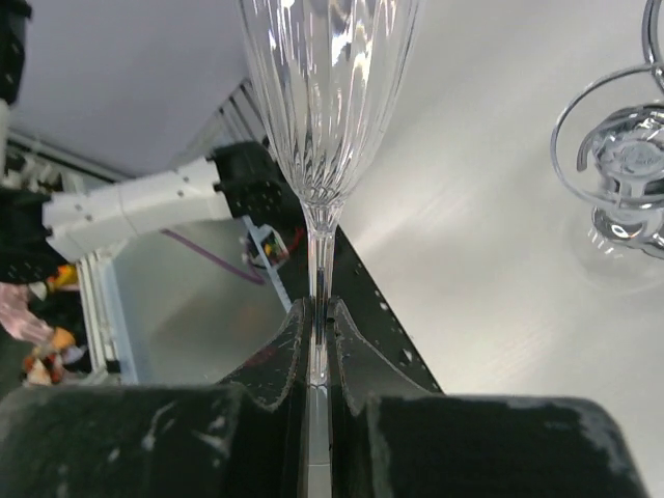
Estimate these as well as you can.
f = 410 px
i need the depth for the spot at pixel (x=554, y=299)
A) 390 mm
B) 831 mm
A
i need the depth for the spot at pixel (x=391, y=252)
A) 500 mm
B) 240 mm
A
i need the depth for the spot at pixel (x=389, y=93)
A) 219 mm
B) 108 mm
B
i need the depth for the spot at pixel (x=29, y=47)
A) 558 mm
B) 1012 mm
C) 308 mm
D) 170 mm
A
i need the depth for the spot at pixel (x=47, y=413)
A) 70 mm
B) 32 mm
B
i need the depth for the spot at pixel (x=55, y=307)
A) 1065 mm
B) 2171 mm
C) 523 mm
B
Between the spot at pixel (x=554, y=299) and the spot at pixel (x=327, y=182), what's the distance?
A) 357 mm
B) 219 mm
A
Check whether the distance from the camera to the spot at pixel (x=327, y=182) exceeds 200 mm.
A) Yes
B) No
B
